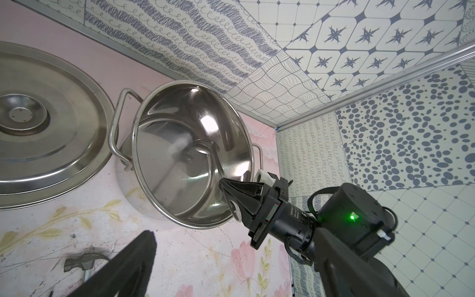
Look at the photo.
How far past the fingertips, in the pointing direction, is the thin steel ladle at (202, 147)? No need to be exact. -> 38 centimetres in the pointing direction.
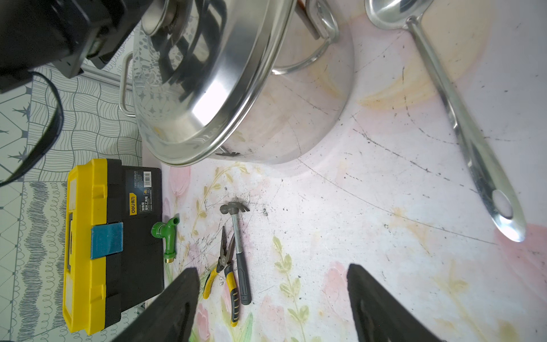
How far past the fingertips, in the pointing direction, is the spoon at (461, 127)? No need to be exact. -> 12 centimetres in the pointing direction.
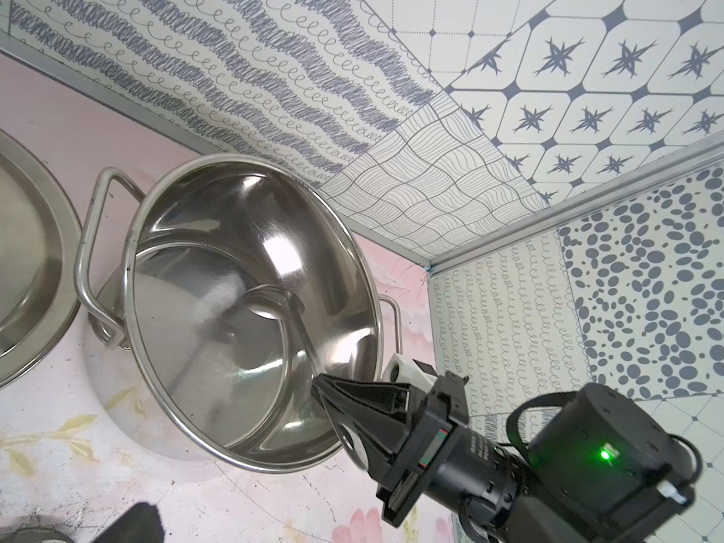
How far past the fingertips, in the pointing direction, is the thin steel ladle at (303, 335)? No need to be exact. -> 37 centimetres in the pointing direction.
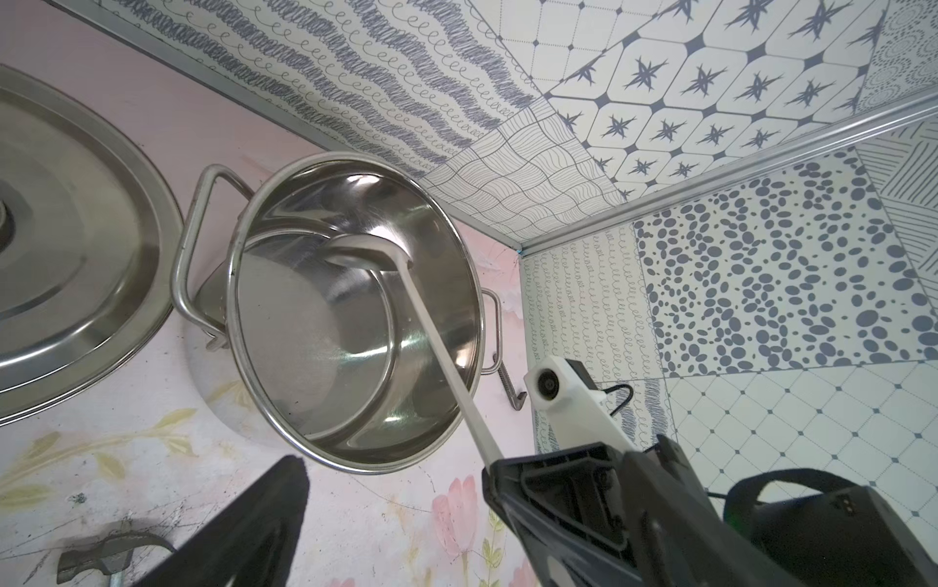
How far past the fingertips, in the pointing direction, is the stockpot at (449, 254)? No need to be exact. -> 32 centimetres in the pointing direction.
